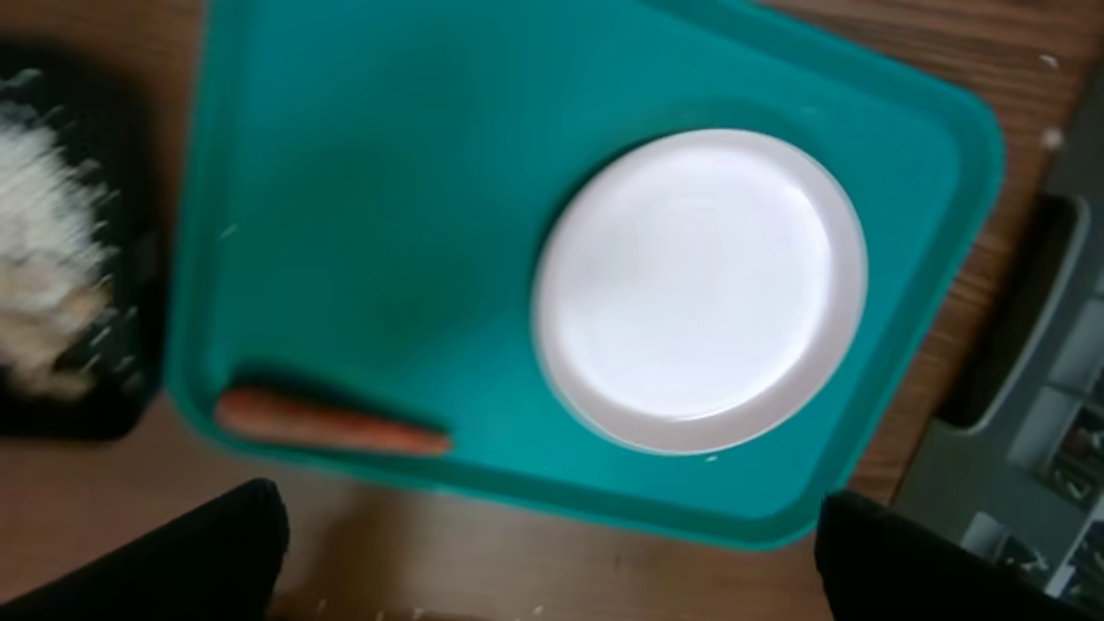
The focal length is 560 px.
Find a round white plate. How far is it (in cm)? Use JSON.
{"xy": [699, 301], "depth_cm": 32.6}
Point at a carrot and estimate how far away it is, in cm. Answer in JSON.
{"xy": [278, 420], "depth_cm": 29.7}
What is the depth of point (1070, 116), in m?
0.319
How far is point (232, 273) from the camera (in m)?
0.294
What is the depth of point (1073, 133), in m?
0.317
